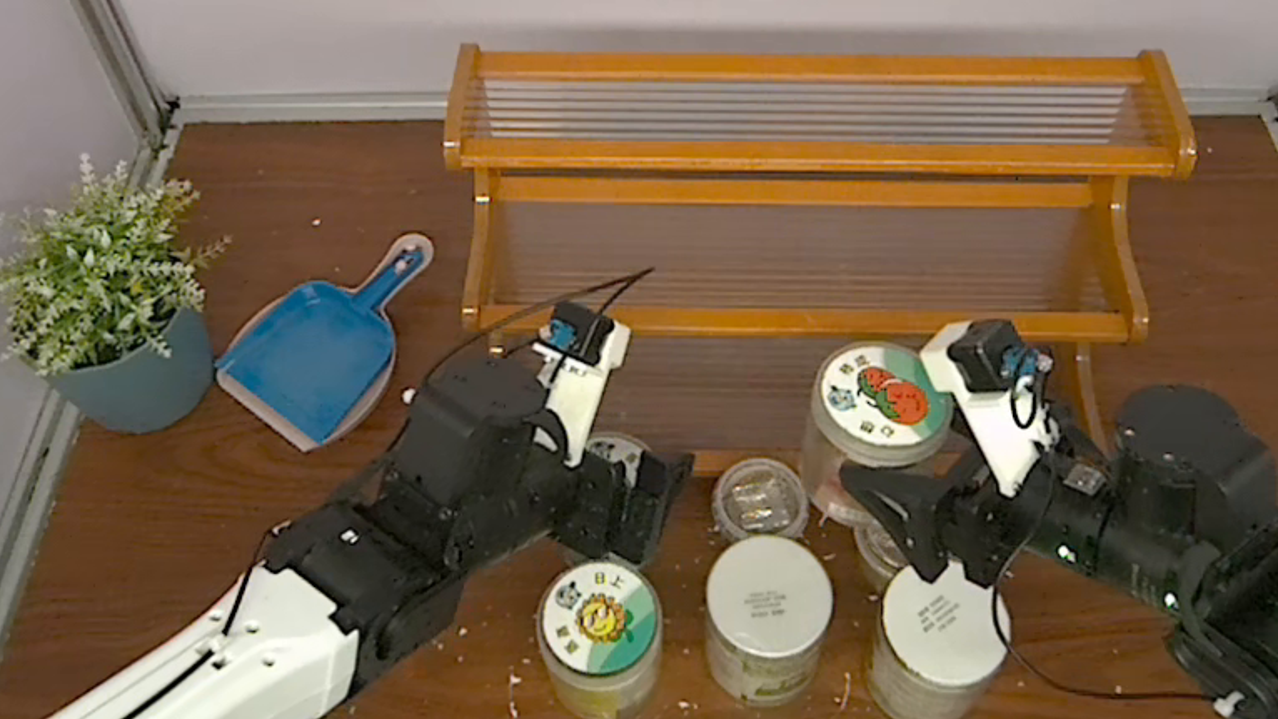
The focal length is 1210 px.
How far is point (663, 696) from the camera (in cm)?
85.9
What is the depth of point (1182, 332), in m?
1.09
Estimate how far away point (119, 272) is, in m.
0.91
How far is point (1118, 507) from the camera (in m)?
0.60
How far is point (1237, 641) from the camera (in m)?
0.56
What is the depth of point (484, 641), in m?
0.89
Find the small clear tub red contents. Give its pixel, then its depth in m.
(756, 496), 0.893 m
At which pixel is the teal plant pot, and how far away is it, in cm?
(152, 387), 91.5 cm
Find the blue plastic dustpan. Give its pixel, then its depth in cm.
(312, 359), 104.8 cm
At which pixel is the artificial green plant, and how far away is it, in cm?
(97, 272), 89.0 cm
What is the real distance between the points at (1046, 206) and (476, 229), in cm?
44.8
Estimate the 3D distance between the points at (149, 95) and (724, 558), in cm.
79.9
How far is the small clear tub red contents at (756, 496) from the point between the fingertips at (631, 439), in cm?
12.6
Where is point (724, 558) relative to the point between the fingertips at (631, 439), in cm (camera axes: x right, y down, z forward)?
6.4, 8.1, 0.1
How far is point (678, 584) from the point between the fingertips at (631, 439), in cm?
10.4
